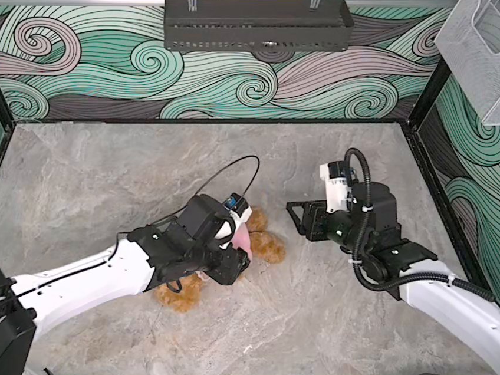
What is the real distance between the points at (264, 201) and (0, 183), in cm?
67.7
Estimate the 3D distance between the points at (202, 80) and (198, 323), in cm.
62.1
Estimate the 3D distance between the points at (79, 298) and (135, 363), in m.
0.391
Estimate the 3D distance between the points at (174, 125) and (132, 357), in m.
0.625
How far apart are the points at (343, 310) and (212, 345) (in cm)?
28.2
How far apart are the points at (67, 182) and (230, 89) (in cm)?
50.8
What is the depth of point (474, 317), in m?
0.495
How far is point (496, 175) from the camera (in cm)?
95.7
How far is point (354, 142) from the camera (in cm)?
119.1
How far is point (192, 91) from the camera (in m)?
1.197
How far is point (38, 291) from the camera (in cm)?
46.8
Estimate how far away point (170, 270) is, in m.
0.596
